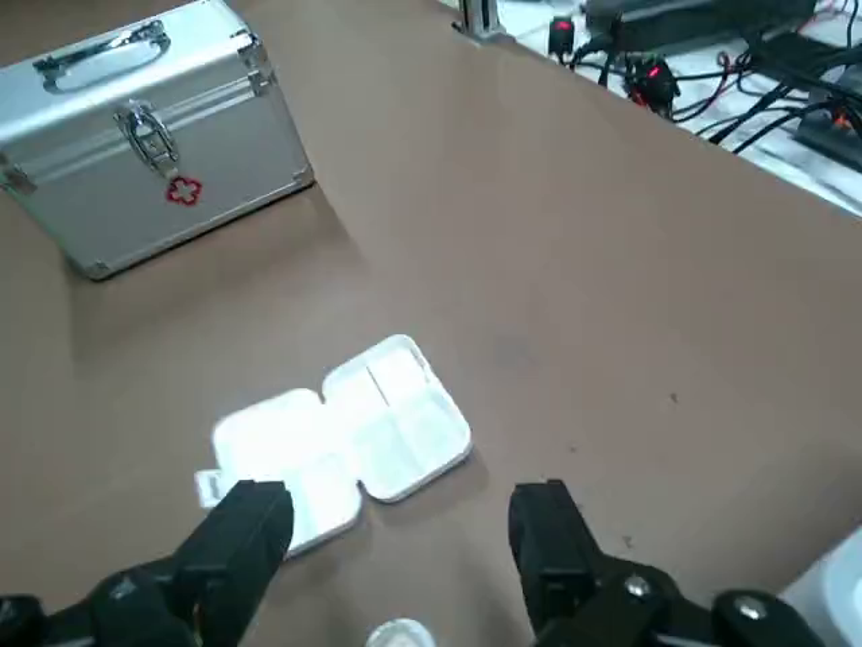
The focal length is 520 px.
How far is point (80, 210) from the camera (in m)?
0.462
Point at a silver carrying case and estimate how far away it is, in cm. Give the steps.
Position in the image: (148, 134)
Opposite edges: (8, 192), (276, 82)
Span in the image = √((276 - 8)² + (192 - 82)²) = 290 px
True span ≈ 24.0 cm
Distance from the camera = focal length × true span / span in the image = 520 × 24.0 / 290 = 43.0 cm
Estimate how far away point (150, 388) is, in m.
0.421
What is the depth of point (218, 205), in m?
0.523
